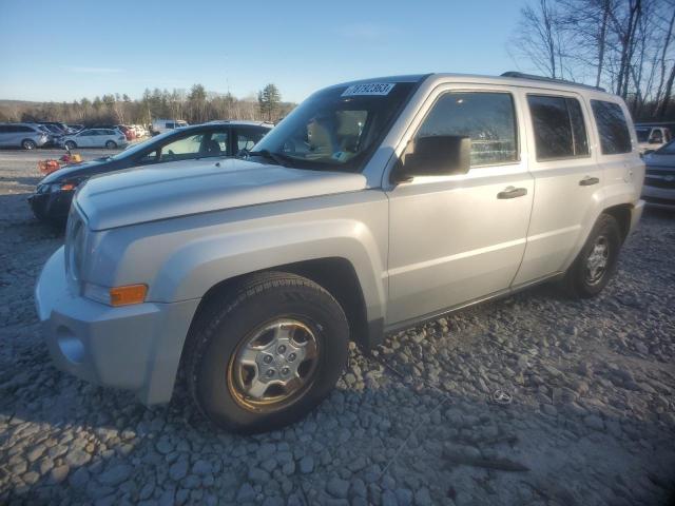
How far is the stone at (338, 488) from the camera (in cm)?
187.4
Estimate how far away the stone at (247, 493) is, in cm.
183.8
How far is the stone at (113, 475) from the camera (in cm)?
191.3
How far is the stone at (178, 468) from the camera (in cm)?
195.2
